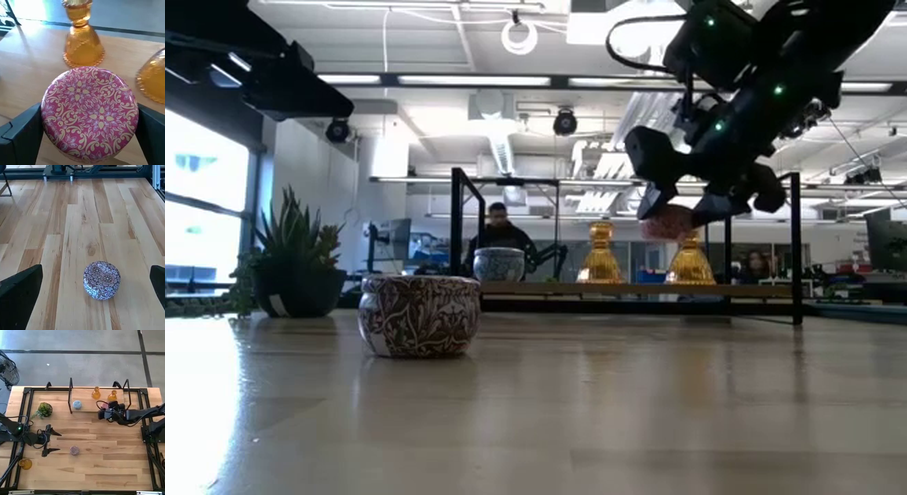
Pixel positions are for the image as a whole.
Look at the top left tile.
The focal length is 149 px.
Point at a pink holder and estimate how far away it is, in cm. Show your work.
Location: (90, 112)
Endpoints: (57, 77), (121, 149)
Span in the image = √((121 - 57)² + (149 - 77)²) = 96 px
Actual span ≈ 5.8 cm
Distance from the camera = focal length × actual span / span in the image = 149 × 5.8 / 96 = 9.0 cm
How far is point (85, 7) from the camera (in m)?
0.175
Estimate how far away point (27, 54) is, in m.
0.267
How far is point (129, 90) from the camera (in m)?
0.092
